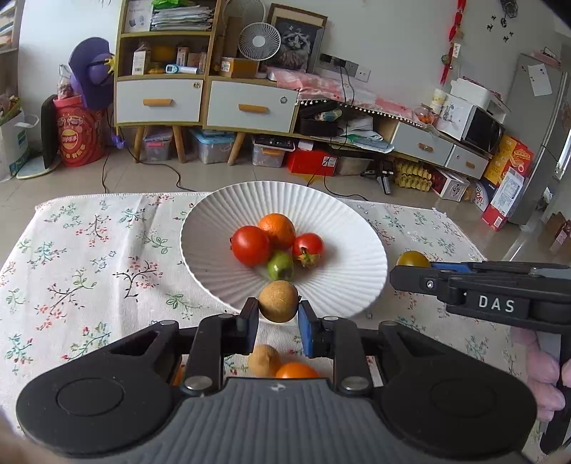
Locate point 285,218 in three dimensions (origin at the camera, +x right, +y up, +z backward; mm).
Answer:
(8, 27, -282)

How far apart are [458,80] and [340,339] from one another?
189.0 centimetres

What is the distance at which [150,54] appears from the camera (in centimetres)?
78.7

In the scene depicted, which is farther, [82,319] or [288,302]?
[82,319]

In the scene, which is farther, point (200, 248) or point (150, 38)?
point (150, 38)

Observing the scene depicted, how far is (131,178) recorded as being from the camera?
37.69 inches

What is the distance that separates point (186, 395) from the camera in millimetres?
56

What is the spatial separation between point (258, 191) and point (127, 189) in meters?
0.814

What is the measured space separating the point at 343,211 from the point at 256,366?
8.46 inches

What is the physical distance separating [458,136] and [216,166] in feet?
4.619

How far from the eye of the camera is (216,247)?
0.261m

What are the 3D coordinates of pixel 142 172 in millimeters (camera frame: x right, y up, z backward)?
(-576, 305, -1003)

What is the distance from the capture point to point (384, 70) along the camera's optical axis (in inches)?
46.78

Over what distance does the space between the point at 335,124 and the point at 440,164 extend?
0.787 metres

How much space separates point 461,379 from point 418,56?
1.768m

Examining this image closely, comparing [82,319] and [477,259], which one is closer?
[82,319]

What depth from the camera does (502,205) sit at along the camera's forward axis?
133.2 cm

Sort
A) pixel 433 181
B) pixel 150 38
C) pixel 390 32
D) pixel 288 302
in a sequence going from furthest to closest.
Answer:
pixel 433 181 > pixel 390 32 > pixel 150 38 > pixel 288 302

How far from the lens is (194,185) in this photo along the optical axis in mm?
1012

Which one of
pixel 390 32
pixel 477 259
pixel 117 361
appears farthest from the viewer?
pixel 390 32

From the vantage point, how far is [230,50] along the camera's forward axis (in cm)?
90.0

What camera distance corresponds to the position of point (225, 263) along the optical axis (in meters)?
0.251

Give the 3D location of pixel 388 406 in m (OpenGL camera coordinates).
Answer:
(0.025, -0.037, -0.048)
